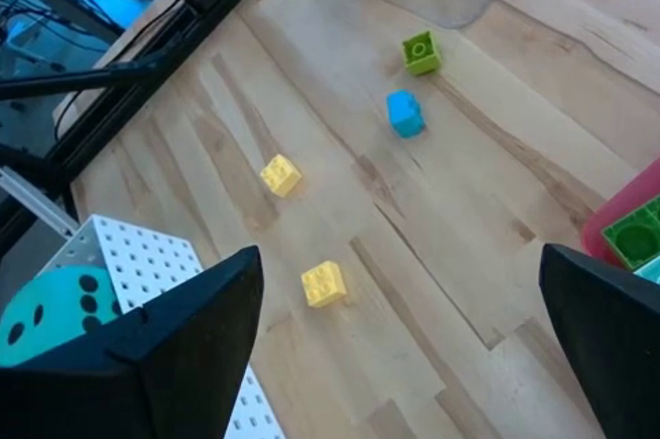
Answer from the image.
Query: To push the teal die at pixel column 63, row 305 off the farther of the photo's left and right edges, which side of it do I poke, left or right?
Result: left
Query: From the camera, which is not to the right of the other, the blue brick at pixel column 404, row 108 or the teal die at pixel column 63, row 305?
Result: the teal die
Query: A curtain is raised over the photo from its bottom edge. Which of the blue brick at pixel column 404, row 108 or the yellow block at pixel column 325, row 289 gets covered first?
Result: the yellow block
